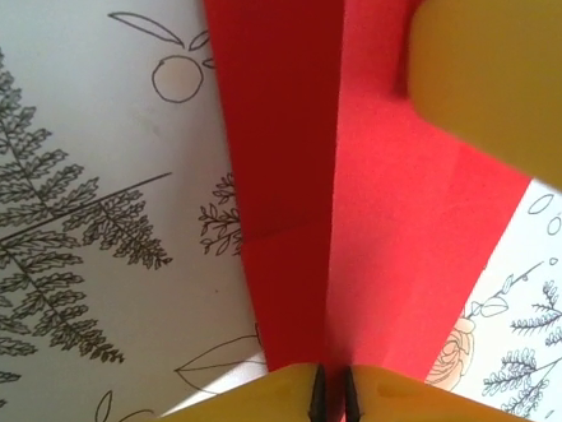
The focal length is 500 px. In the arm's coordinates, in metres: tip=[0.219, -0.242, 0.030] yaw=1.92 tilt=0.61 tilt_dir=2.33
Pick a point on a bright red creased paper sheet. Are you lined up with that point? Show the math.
Bright red creased paper sheet: at (375, 217)
Where the gripper would land if it went straight down: (290, 346)
Gap right in the image ≈ 0.006 m
Gap up in the image ≈ 0.033 m
Image right, in the arm's axes = (cos(yaw), sin(yaw)) = (cos(1.92), sin(1.92)) = (-0.342, 0.940)
Image up, in the arm's axes = (-sin(yaw), cos(yaw)) = (-0.940, -0.342)
Move = gap right × image right + gap up × image up = 0.006 × (-0.342, 0.940) + 0.033 × (-0.940, -0.342) = (-0.033, -0.006) m
Goal = tip + move = (0.219, -0.242) + (-0.033, -0.006) = (0.186, -0.248) m
Length of the move = √((-0.033)² + (-0.006)²) = 0.034 m
Lined up (within 0.02 m)? 0.034 ≥ 0.02, so no
